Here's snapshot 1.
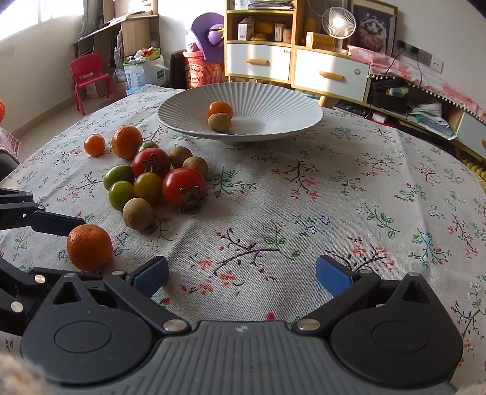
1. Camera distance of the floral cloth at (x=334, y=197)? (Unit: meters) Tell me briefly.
About 0.193 meters from the camera.
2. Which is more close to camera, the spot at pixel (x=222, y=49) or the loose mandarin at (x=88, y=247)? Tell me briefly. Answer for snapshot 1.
The loose mandarin at (x=88, y=247) is nearer the lens.
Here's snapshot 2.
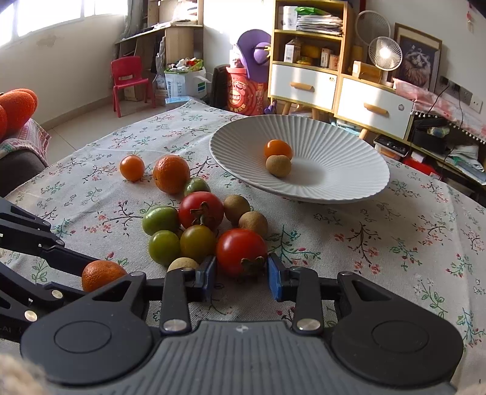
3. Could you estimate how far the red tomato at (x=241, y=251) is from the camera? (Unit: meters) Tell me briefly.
Its depth is about 0.147 meters.
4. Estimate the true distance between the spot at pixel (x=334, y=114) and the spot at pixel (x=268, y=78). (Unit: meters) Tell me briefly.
Just about 0.462 meters.
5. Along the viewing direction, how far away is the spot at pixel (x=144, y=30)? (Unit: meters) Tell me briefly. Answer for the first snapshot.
Depth: 1.274 meters.
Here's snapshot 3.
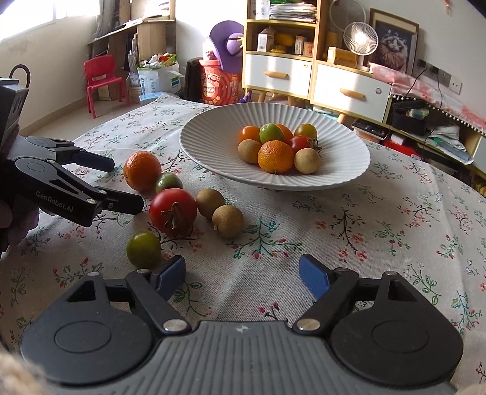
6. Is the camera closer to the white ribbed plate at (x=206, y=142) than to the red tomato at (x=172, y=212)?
No
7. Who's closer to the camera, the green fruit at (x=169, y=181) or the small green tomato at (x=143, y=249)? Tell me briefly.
The small green tomato is nearer the lens.
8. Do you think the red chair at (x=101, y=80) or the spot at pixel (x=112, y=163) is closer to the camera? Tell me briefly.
The spot at pixel (x=112, y=163), it seems.
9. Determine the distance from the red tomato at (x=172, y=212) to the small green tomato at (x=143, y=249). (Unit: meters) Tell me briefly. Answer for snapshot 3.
Around 0.034 meters, point to point.
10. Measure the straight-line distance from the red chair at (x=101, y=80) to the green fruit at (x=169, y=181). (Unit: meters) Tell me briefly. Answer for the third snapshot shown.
Roughly 1.940 meters in a straight line.
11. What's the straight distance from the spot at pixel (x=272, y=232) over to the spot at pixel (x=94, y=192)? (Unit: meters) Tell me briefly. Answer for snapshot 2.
Straight line: 0.217 meters.
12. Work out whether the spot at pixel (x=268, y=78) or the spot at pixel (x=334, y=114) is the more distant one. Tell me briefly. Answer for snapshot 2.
Looks like the spot at pixel (x=268, y=78).
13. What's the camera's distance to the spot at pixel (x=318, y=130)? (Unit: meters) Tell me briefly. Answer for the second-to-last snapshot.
Somewhere near 0.307 meters.
